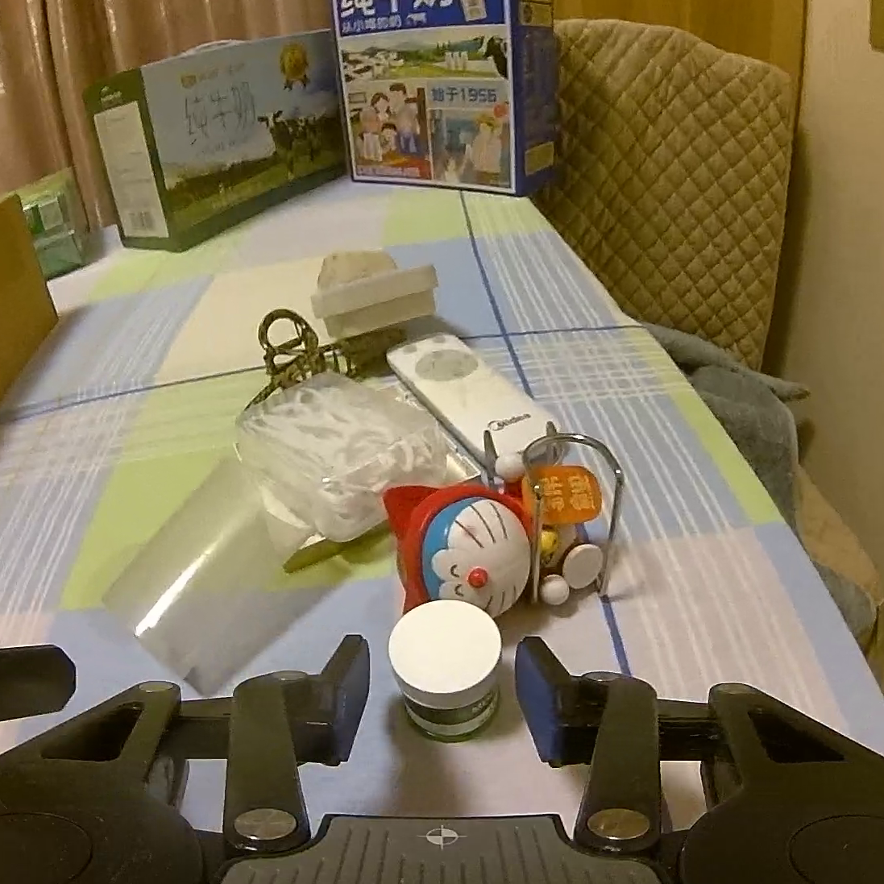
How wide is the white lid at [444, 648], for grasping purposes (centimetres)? 3.0 centimetres
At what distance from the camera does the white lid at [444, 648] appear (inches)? 6.4 inches
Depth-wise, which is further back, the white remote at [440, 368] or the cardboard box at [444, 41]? the cardboard box
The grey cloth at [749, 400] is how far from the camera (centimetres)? 64.8 centimetres
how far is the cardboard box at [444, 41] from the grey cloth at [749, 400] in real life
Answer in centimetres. 52.7 centimetres
